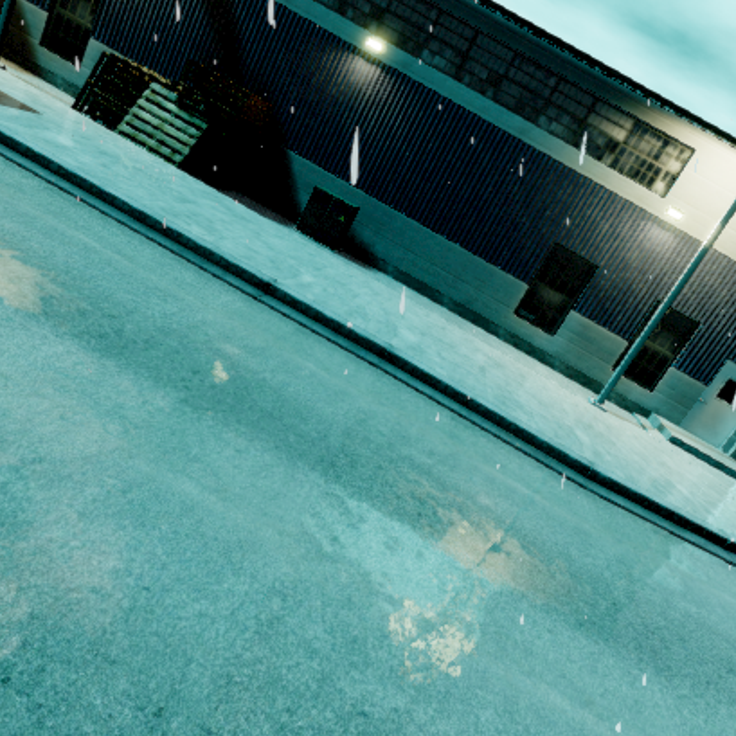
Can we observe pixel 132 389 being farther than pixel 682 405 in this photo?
No

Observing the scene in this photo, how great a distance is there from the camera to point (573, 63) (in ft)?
51.2

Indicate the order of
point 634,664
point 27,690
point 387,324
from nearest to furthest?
point 27,690
point 634,664
point 387,324

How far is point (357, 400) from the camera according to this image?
8007 millimetres

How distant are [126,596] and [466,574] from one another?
3.14 metres

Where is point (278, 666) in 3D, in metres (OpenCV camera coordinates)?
(-0.54, 1.85, 3.64)

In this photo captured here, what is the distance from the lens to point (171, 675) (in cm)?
328

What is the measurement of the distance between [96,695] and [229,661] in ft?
2.45

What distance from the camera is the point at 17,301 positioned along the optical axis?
19.9 feet

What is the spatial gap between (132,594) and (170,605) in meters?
0.23

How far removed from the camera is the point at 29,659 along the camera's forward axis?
9.93 feet

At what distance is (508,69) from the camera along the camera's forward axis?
1612 centimetres

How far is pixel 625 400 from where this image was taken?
17528mm

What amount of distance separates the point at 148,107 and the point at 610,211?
43.5 feet

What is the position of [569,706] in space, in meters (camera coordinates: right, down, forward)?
(1.64, 2.72, 4.57)

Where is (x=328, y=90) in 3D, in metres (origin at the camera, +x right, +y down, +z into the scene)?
(-1.11, -8.26, 17.17)

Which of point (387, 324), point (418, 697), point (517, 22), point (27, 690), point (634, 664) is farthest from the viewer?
point (517, 22)

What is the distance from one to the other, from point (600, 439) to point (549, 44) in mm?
11201

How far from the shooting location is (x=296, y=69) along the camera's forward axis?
678 inches

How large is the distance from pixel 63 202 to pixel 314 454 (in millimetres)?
6466

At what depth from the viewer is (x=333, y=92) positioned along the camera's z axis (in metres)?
17.1

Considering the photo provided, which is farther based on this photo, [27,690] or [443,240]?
[443,240]

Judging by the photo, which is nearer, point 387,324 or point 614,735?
point 614,735
